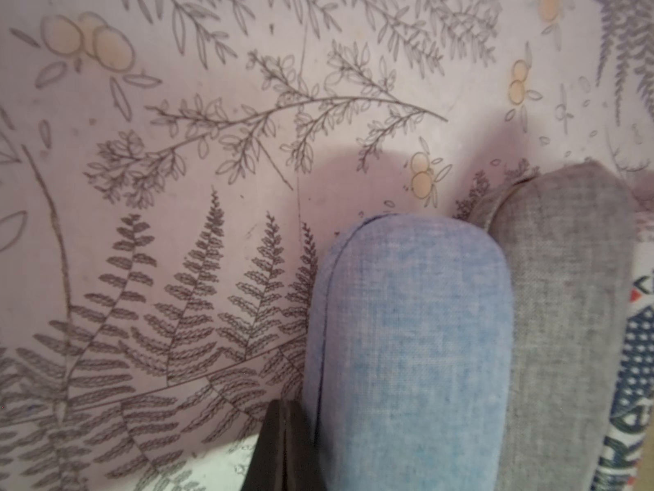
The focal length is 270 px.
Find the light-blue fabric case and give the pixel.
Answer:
(409, 349)

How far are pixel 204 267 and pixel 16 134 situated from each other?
53mm

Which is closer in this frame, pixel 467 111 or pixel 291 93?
pixel 291 93

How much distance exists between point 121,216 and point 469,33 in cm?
13.6

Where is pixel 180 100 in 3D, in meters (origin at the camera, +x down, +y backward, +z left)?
(-0.037, -0.072, 0.041)

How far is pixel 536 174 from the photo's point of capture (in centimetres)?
14.3

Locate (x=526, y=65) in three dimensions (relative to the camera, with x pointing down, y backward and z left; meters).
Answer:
(-0.071, -0.131, -0.083)

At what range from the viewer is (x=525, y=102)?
133 millimetres

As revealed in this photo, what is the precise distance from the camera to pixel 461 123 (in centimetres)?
11.8

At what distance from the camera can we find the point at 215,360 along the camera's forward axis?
0.273 ft

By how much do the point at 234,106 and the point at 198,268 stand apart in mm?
46

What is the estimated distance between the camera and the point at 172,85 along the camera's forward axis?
0.231 feet

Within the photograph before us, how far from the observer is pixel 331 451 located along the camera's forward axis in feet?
0.245

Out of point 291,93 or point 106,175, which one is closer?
point 106,175

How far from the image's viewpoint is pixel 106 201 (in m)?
0.066

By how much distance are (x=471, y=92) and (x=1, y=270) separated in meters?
0.162

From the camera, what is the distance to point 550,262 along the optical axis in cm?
10.2

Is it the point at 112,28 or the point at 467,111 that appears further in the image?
the point at 467,111
